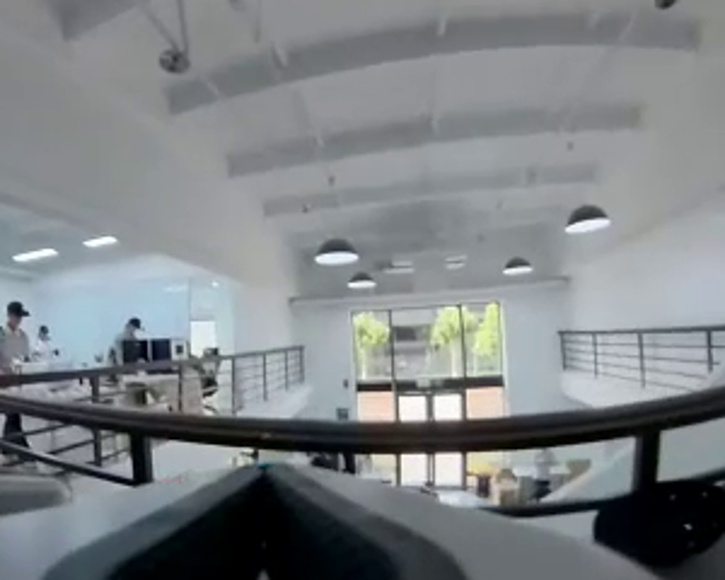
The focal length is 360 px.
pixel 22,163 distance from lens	1.61 m
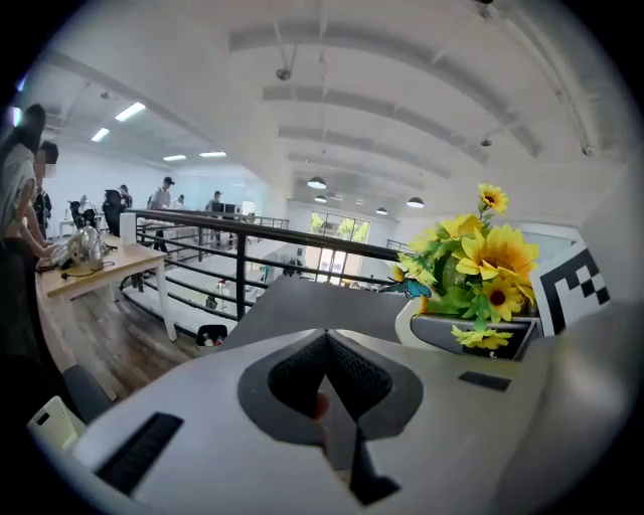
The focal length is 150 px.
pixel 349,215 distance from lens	7.17 m
